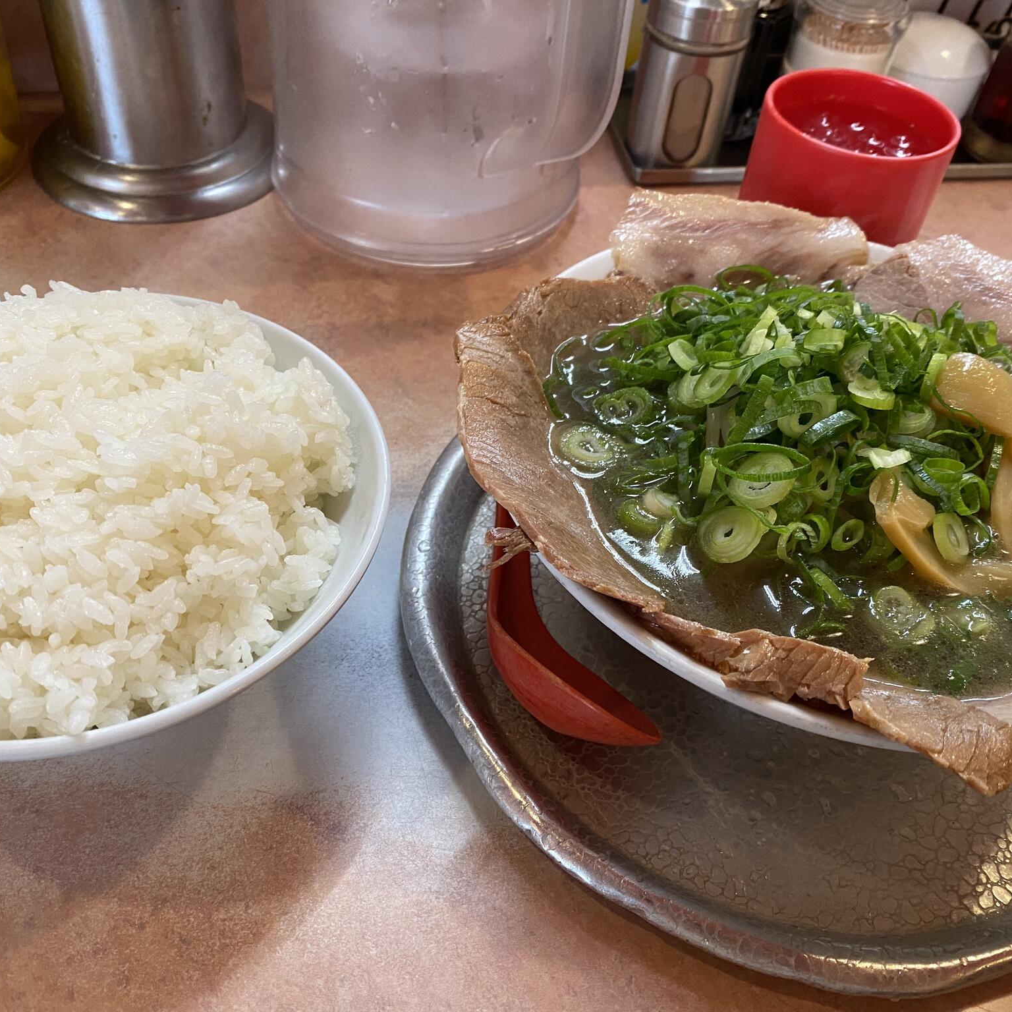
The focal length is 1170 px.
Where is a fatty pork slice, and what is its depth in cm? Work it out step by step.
Location: (728, 239)
Edges: (612, 234), (868, 244)
Span in the image = sqrt((868 - 612)^2 + (244 - 234)^2) = 256 px
True span: about 9.0 cm
Distance from the camera = focal length * true span / span in the image = 1170 * 9.0 / 256 = 41.1 cm
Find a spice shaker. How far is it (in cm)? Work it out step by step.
Location: (942, 60)
Edges: (906, 30), (979, 91)
Span in the image = sqrt((979 - 906)^2 + (91 - 30)^2) = 95 px
True span: about 4.6 cm
Distance from the camera = focal length * true span / span in the image = 1170 * 4.6 / 95 = 56.7 cm
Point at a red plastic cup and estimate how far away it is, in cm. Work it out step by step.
Location: (844, 170)
Edges: (755, 138), (947, 167)
Span in the image = sqrt((947 - 755)^2 + (167 - 138)^2) = 194 px
True span: about 7.5 cm
Distance from the camera = focal length * true span / span in the image = 1170 * 7.5 / 194 = 45.2 cm
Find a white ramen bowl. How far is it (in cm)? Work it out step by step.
Location: (675, 656)
Edges: (566, 271), (756, 713)
Span in the image = sqrt((756 - 566)^2 + (713 - 271)^2) = 481 px
True span: about 12.3 cm
Distance from the camera = focal length * true span / span in the image = 1170 * 12.3 / 481 = 29.9 cm
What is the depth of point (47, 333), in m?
0.35
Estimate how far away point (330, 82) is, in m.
0.48
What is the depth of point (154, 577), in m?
0.31
